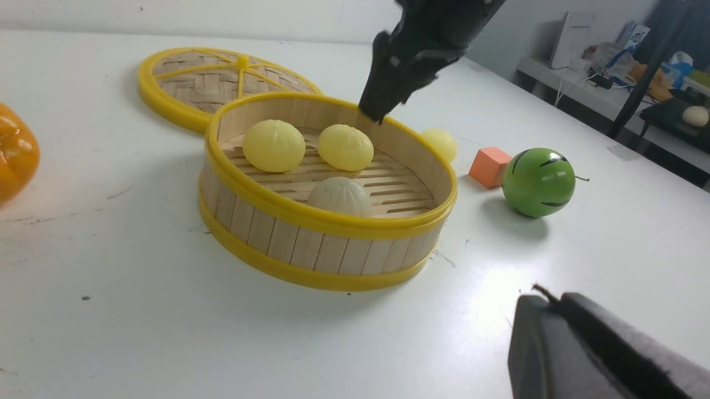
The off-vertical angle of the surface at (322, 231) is 1 deg.
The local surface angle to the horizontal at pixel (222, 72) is 9 deg.
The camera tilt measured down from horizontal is 32 deg.
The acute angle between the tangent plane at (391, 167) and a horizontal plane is 3 deg.
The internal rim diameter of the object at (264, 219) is 8.2 in.
